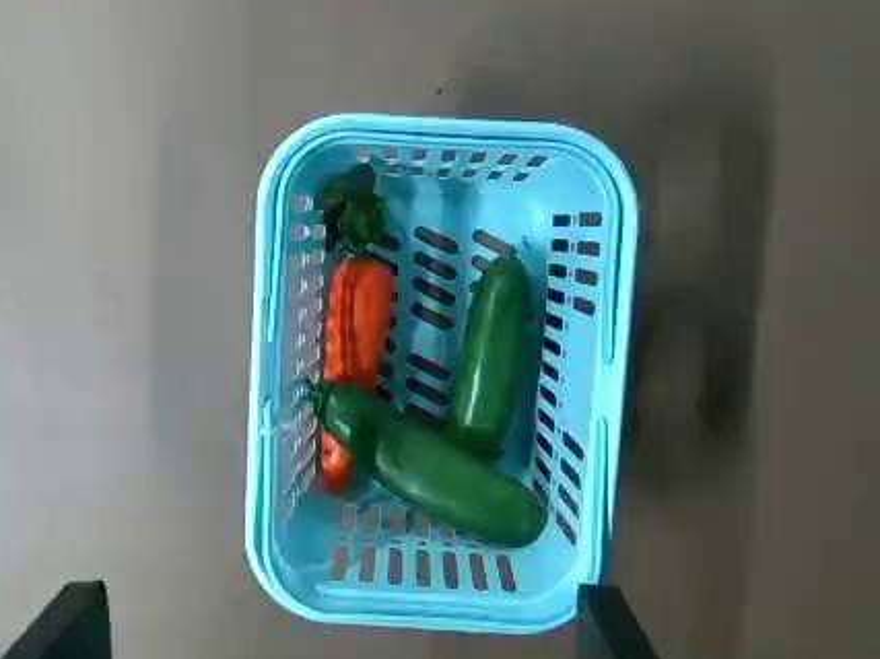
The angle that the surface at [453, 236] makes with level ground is 1 deg.
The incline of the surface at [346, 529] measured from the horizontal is 86 deg.
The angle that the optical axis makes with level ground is 82 deg.
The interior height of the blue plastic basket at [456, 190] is 16 cm.
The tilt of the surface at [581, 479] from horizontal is 85 deg.
